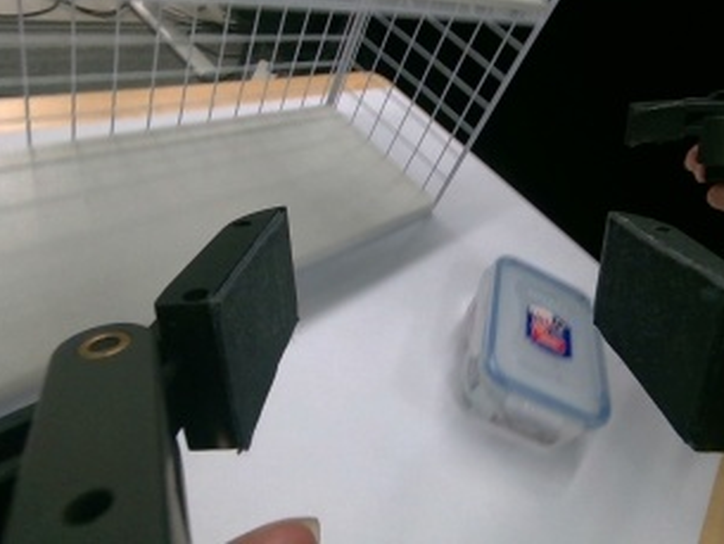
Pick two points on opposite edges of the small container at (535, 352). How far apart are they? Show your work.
Real span ≈ 12.9 cm
Edges: (534, 267), (534, 443)
Span in pixels = 443 − 267 = 176 px
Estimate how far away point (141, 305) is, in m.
0.279
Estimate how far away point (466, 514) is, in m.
0.293
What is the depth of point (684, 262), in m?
0.086
